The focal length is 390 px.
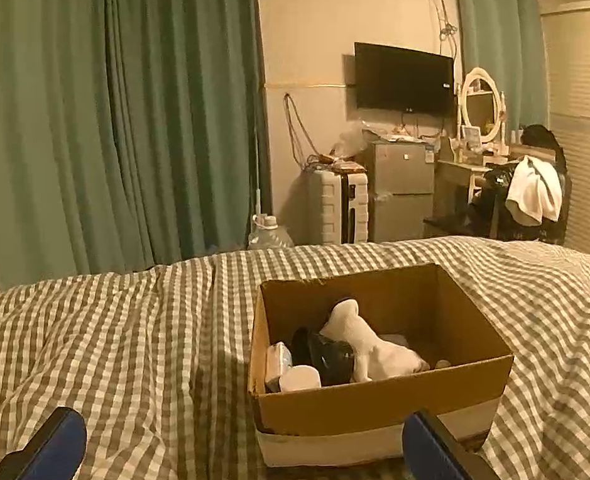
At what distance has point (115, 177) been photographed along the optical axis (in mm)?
2075

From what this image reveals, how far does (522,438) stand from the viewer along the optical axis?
296 mm

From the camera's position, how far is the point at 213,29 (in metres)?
2.137

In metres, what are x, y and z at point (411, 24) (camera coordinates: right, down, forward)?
(0.833, -1.496, 2.280)

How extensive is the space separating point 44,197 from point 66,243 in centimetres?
22.6

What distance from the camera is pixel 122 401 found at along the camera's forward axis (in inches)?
12.60

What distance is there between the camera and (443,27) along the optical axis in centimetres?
233.1

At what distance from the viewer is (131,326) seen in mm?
447

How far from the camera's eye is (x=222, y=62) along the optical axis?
221.4 centimetres

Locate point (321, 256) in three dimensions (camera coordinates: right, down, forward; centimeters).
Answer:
(4.7, 2.9, 69.5)

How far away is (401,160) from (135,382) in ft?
6.669

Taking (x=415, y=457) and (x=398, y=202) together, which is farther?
(x=398, y=202)

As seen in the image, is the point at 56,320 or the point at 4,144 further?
the point at 4,144

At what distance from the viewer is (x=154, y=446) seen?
0.278 meters

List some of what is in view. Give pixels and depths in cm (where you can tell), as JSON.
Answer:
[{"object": "small carton", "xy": [278, 362]}, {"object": "white plush toy", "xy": [367, 343], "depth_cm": 38.3}, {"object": "open cardboard box", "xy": [384, 406], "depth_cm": 26.3}, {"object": "water jug", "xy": [267, 237]}]

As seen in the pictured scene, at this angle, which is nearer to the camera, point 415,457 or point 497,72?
point 415,457

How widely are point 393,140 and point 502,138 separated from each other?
1.071 meters

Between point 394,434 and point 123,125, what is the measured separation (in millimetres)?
2295
